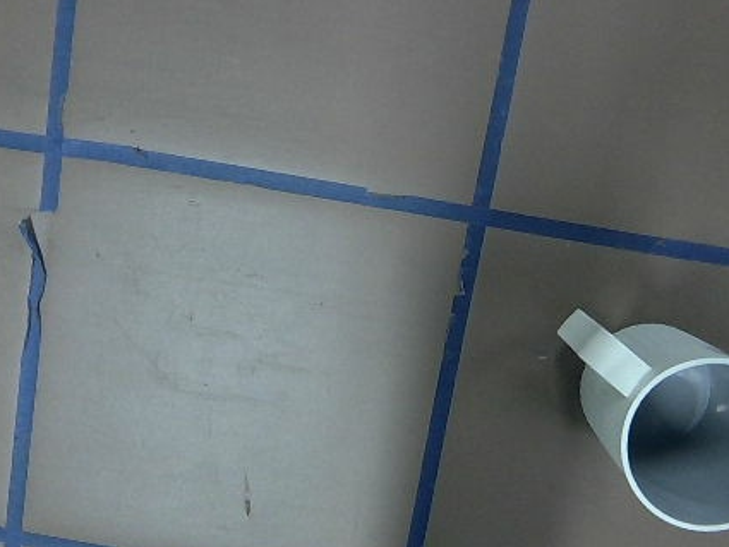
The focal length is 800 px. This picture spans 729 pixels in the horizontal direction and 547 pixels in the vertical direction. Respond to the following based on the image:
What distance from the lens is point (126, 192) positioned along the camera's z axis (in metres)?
0.45

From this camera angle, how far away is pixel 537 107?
1.437ft

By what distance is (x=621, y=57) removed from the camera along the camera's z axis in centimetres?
43.3

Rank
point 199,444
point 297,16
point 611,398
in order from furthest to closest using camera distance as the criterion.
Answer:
point 199,444
point 297,16
point 611,398

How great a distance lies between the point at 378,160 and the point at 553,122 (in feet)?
0.32

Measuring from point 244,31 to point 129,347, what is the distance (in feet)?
0.62

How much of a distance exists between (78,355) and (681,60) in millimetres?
378

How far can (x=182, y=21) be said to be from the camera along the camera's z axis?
1.435ft

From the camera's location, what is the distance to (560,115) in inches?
17.25

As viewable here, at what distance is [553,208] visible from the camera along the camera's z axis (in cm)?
44.5

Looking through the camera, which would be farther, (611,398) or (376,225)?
(376,225)

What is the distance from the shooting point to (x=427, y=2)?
432mm

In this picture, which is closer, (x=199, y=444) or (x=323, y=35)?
(x=323, y=35)

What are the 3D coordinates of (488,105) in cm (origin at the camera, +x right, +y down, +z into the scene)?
(6.8, -9.2, 43.9)

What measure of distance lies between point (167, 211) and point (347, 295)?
0.11m

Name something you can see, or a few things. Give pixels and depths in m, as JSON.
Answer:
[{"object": "cup", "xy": [705, 443], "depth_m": 0.436}]

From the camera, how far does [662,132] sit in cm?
43.8

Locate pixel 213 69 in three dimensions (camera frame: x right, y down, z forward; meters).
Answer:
(-0.083, -0.112, 0.440)
